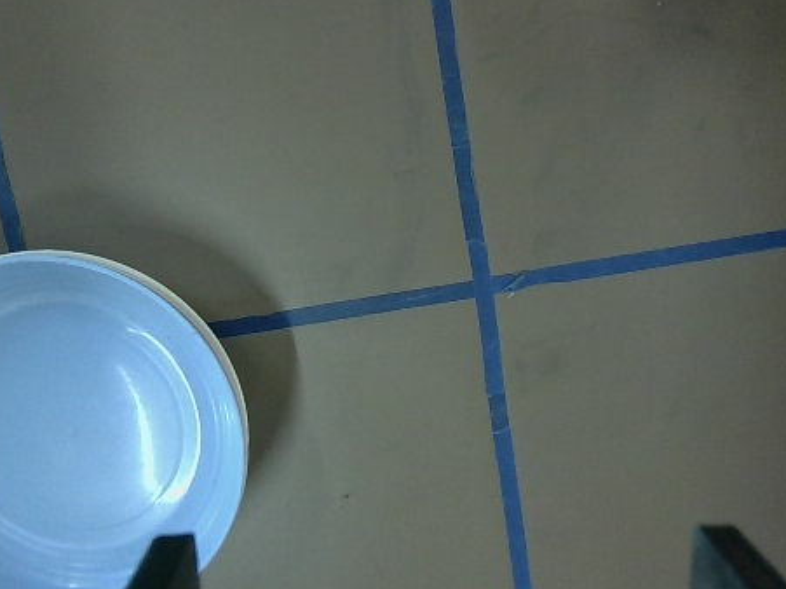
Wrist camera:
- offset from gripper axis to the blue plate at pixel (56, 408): Left: 19.3 cm, down: 5.9 cm
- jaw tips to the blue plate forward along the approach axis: 28.6 cm
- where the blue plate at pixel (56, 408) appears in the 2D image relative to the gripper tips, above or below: Above
